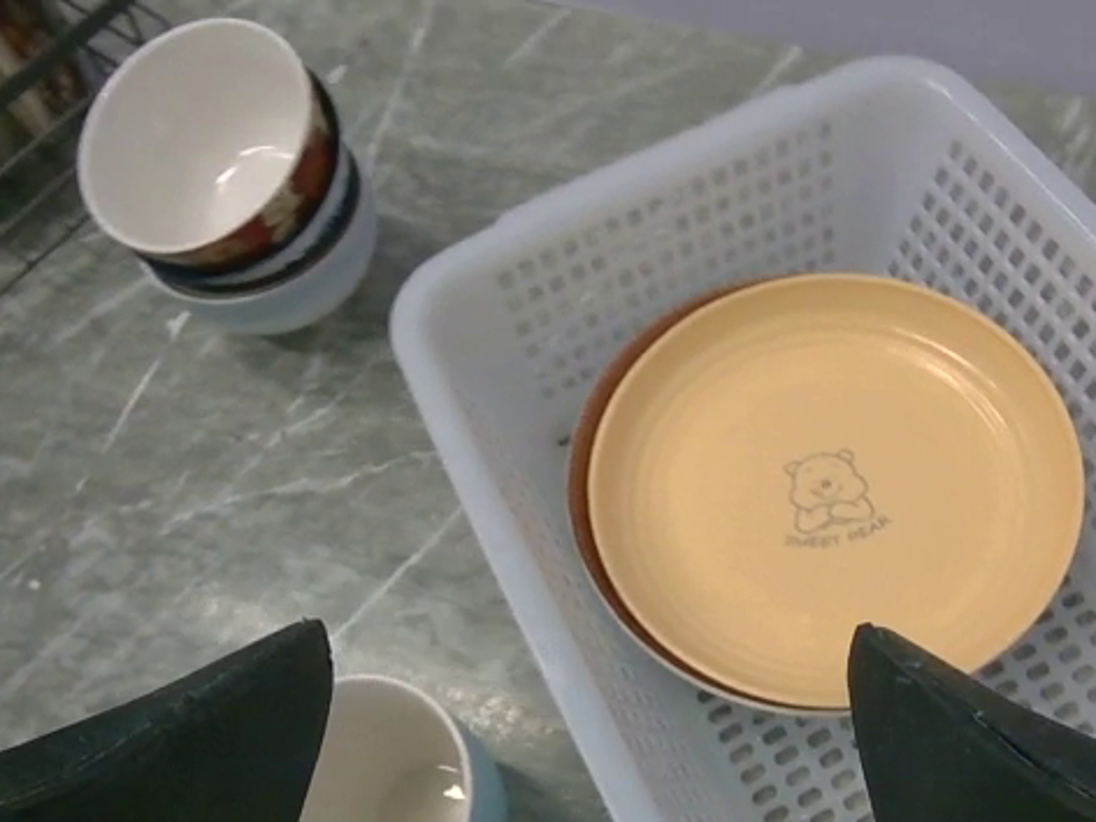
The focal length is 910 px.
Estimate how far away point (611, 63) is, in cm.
55.1
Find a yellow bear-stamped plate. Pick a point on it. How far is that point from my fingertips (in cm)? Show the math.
Where the fingertips would meet: at (583, 647), depth ≈ 14.9 cm
Yellow bear-stamped plate: at (834, 456), depth ≈ 40.1 cm
Forward = object depth − fingertip depth = 40.1 − 14.9 = 25.2 cm
Right of the fingertips ≈ 10.1 cm
Down from the fingertips ≈ -5.3 cm
Total distance = √(forward² + right² + down²) = √(25.2² + 10.1² + (-5.3)²) = 27.7 cm
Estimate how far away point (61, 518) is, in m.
0.469
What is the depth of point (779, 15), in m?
0.533
